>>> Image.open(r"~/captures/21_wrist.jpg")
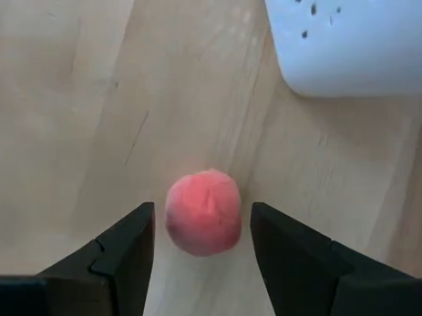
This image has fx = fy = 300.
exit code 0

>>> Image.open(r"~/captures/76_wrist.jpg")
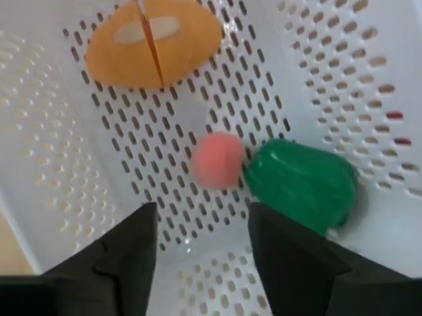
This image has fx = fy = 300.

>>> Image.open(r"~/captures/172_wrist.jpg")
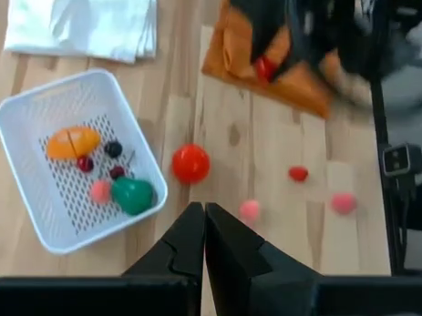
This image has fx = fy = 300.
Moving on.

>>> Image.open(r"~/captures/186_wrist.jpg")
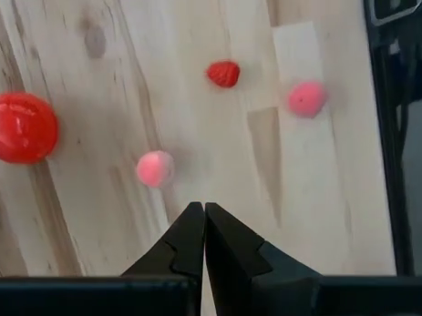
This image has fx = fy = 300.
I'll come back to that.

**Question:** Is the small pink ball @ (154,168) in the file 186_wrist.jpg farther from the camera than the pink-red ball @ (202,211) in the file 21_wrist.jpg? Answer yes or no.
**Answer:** yes

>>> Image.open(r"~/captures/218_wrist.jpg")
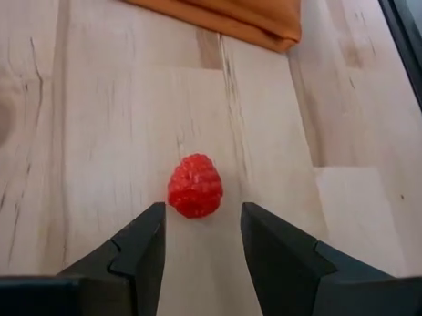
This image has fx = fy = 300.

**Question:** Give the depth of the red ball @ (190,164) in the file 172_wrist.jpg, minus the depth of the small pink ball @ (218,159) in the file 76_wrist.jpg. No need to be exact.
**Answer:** 10 inches

